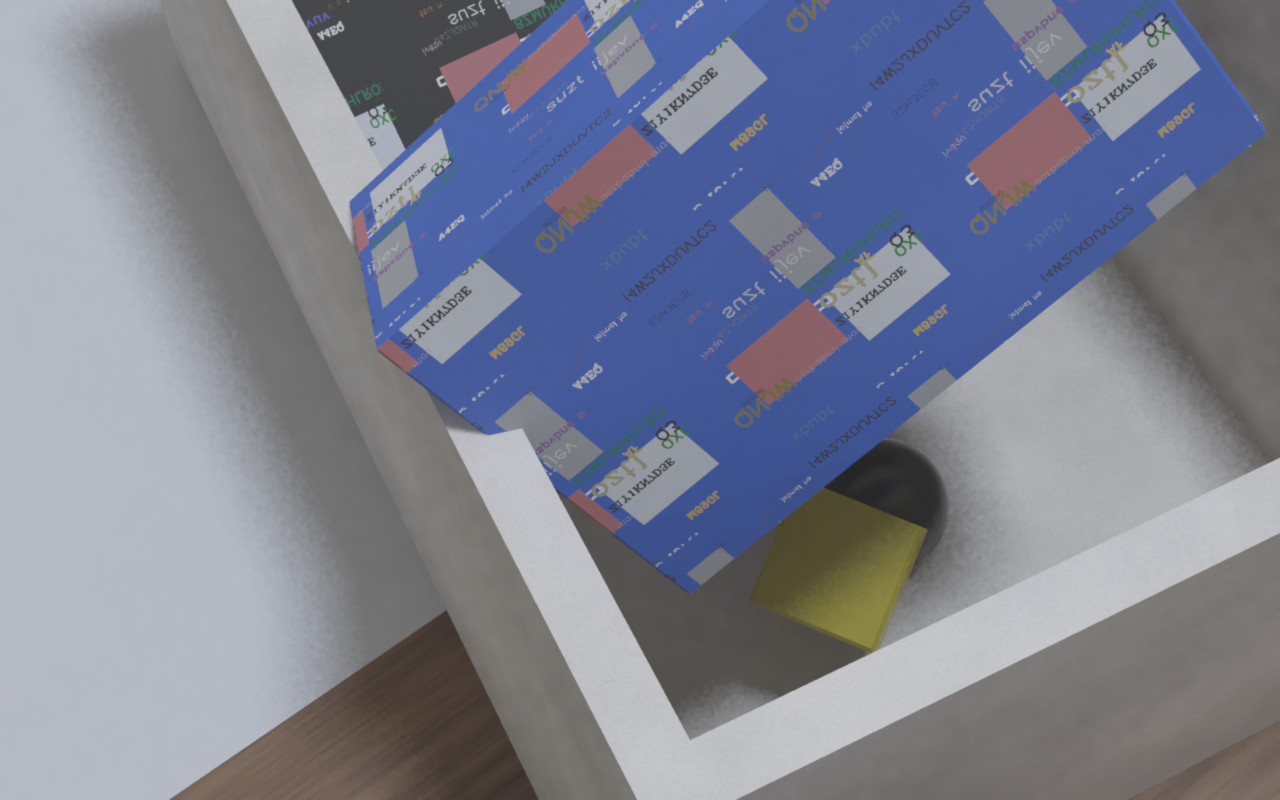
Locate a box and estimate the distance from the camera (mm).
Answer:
(769, 231), 369 mm

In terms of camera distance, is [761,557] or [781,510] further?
[761,557]

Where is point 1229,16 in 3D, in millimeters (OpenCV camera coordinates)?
(159, -103, 499)

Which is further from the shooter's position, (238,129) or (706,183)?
(238,129)

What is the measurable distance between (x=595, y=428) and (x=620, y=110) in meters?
0.070

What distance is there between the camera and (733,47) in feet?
1.129

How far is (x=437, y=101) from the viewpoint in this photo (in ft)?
1.554

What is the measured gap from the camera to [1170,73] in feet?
1.209

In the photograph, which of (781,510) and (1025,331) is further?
(1025,331)

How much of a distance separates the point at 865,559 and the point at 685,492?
9.8cm

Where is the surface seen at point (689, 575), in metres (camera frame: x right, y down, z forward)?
(0.011, 0.039, 0.416)

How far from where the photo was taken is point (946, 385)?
0.401 m

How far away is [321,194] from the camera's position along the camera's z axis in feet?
1.388

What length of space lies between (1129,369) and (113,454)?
320 mm

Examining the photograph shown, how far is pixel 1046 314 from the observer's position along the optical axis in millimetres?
597

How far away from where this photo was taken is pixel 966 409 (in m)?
0.579

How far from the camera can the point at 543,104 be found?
377 mm

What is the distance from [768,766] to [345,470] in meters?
0.260
